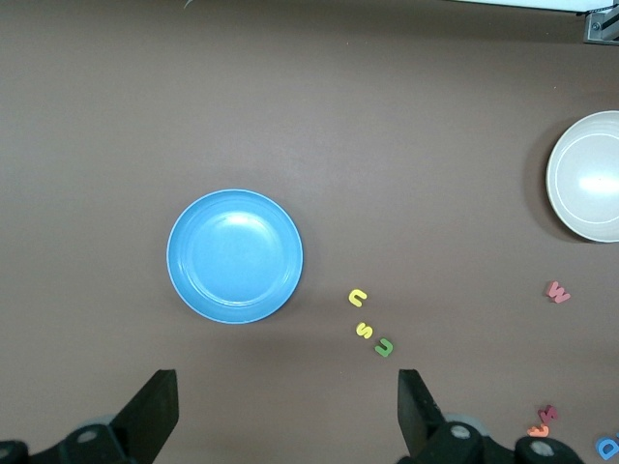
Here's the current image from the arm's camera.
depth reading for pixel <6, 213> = 56 cm
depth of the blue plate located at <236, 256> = 57 cm
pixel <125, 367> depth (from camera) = 57 cm
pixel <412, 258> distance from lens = 58 cm
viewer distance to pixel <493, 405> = 59 cm
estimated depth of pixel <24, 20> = 55 cm
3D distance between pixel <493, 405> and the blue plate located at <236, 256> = 47 cm
